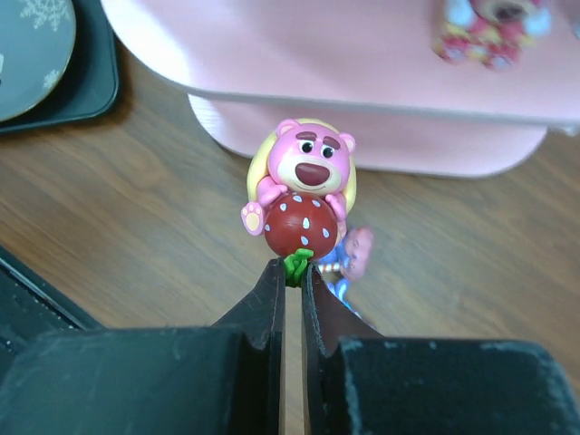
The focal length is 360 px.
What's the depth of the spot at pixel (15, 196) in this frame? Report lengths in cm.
~41.6 cm.
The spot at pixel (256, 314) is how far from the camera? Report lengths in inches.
~3.5 in.
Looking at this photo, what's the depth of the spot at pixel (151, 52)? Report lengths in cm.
~21.9 cm.
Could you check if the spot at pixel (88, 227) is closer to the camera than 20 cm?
No.
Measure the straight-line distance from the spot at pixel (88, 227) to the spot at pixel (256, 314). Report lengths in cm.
~39.8 cm.
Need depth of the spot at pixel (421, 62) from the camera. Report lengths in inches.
~8.4 in.
